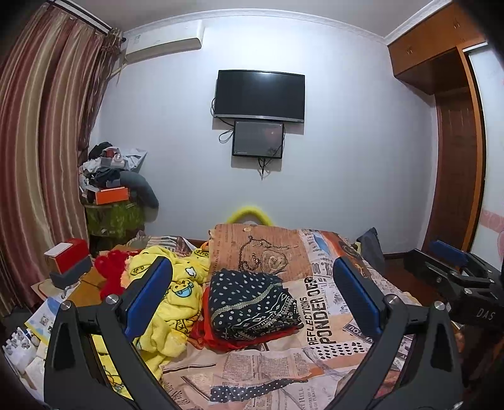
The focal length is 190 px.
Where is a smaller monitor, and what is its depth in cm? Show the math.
Location: (257, 139)
Edges: (232, 140), (283, 142)
Size in the image = √((283 − 232)² + (142 − 140)²) = 51 px
Physical size ≈ 39.9 cm
Distance from the camera = focal length × physical size / size in the image = 190 × 39.9 / 51 = 148.6 cm
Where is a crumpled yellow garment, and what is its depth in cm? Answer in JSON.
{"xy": [176, 299], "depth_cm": 45.8}
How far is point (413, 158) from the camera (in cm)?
152.6
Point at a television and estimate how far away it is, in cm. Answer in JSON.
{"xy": [260, 94], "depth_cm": 137.5}
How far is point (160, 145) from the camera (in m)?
1.530
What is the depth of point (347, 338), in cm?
34.2
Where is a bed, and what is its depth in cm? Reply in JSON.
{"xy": [318, 318], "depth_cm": 42.5}
